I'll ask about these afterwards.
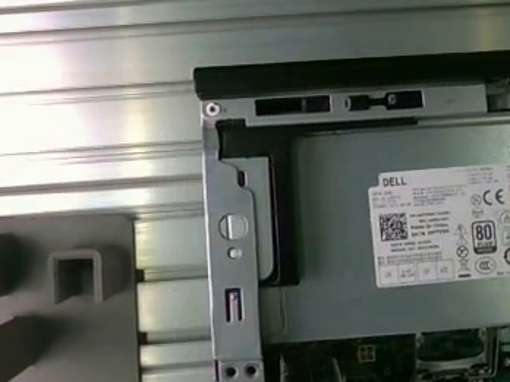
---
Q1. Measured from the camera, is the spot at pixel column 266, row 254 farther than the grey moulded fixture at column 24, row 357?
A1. no

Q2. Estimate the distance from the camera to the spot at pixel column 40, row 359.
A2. 371 millimetres

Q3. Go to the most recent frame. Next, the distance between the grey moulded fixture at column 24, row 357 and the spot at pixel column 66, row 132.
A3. 140 millimetres

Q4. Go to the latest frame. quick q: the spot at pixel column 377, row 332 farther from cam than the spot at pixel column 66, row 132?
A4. no

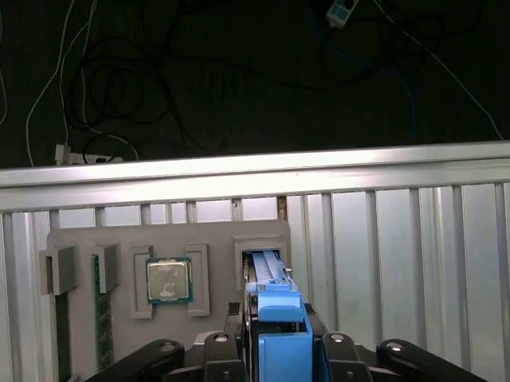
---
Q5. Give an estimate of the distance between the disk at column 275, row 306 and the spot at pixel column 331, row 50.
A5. 1186 millimetres

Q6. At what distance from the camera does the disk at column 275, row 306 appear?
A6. 128 millimetres

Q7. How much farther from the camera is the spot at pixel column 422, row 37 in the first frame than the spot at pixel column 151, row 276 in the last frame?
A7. 120 millimetres

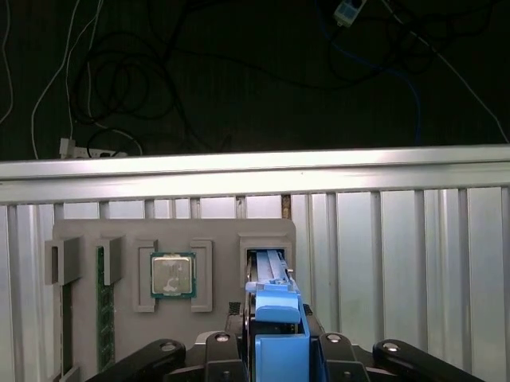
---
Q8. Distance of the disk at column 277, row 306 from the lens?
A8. 125 millimetres

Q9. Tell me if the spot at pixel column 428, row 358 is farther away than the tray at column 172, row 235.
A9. no

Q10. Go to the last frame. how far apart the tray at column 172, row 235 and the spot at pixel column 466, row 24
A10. 1375 millimetres

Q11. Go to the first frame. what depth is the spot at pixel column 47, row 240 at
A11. 373 millimetres

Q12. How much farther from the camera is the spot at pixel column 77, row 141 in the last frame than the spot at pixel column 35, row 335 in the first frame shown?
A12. 737 millimetres

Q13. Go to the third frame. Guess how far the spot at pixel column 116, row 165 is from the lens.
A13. 275 millimetres

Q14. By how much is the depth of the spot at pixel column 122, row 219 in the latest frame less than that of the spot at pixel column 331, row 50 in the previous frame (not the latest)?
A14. 864 millimetres

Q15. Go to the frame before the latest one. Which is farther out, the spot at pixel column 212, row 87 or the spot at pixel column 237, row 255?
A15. the spot at pixel column 212, row 87

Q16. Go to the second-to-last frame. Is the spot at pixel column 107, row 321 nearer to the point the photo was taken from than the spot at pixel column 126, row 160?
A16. yes

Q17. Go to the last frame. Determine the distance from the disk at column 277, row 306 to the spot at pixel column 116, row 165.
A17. 211 millimetres

